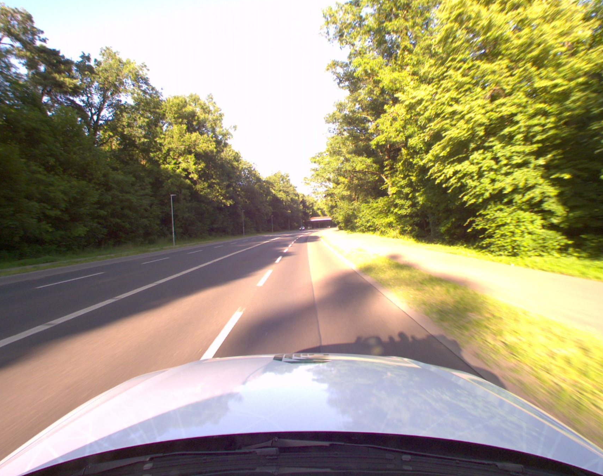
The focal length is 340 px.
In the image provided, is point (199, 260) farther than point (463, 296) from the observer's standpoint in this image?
Yes

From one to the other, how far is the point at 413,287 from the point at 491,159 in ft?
26.8

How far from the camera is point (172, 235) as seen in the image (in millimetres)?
39494

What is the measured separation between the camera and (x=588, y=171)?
437 inches

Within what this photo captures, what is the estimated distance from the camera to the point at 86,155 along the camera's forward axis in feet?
83.0

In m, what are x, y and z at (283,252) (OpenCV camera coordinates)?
(-1.14, 0.86, 20.98)

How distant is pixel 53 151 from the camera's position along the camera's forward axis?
2281cm

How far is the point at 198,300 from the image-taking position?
23.8ft

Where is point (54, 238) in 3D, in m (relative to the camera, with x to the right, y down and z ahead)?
(-15.58, 0.00, 21.29)

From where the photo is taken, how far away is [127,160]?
41.5 metres

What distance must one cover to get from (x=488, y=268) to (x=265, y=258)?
9877 mm

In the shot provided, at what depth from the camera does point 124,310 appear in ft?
21.3

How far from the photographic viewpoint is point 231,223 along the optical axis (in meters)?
69.8

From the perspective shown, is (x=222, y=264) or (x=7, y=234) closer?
(x=222, y=264)

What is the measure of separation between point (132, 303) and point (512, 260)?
1173 centimetres

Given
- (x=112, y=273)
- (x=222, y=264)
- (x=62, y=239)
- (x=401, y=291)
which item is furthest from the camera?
(x=62, y=239)

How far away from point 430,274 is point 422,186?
651 inches

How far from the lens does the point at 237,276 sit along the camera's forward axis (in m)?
10.8

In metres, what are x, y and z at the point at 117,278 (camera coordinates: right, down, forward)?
(-5.82, 1.26, 10.74)

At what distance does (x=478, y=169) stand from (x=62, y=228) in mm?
24639

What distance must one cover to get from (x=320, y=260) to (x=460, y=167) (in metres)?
6.90

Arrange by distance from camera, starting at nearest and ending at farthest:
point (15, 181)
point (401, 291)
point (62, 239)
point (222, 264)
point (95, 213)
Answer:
point (401, 291)
point (222, 264)
point (15, 181)
point (62, 239)
point (95, 213)

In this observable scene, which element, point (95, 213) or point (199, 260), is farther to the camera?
point (95, 213)
